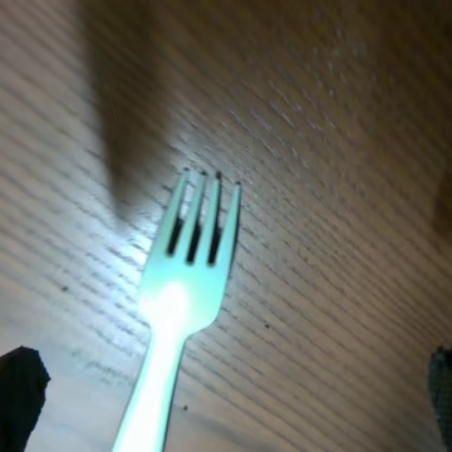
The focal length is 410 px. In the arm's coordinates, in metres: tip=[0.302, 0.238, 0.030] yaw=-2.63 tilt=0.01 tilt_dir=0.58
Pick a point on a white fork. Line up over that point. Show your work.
White fork: pixel (183, 281)
Going straight down, the gripper lands at: (231, 288)
Gap right in the picture ≈ -0.015 m
Gap up in the picture ≈ 0.002 m
Picture right, in the arm's axes = (cos(yaw), sin(yaw)) = (cos(-2.63), sin(-2.63)) = (-0.872, -0.490)
Picture up, in the arm's axes = (-sin(yaw), cos(yaw)) = (0.490, -0.872)
Move = gap right × picture right + gap up × picture up = -0.015 × (-0.872, -0.490) + 0.002 × (0.490, -0.872) = (0.014, 0.006) m
New position = tip + move = (0.302, 0.238) + (0.014, 0.006) = (0.316, 0.244) m
Distance to move = √(0.014² + 0.006²) = 0.015 m
Already lined up (within 0.02 m)? 0.015 < 0.02, so yes
